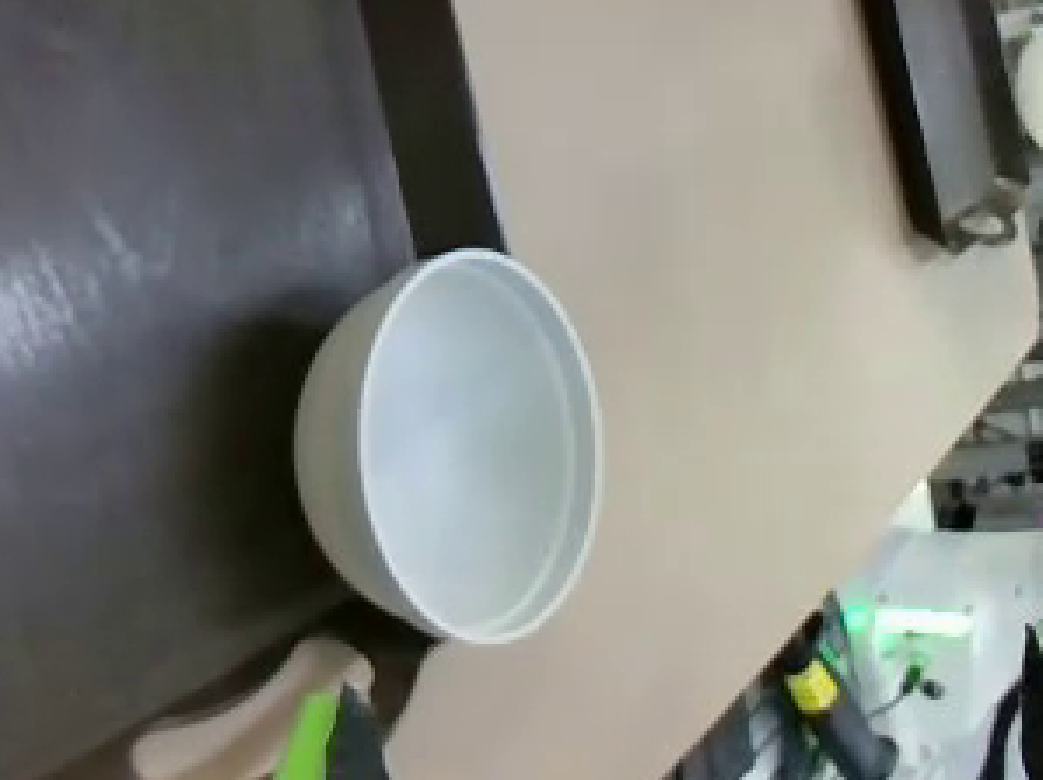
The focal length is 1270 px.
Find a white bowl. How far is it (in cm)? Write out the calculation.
Pixel: (446, 428)
Opposite edges: (448, 257), (448, 638)
Apparent size = 638 - 257 = 381 px
Real size: about 11.4 cm
Depth = focal length * real size / apparent size = 1270 * 11.4 / 381 = 38.0 cm
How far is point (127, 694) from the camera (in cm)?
30.6
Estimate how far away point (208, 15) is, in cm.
36.6
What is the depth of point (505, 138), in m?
0.498
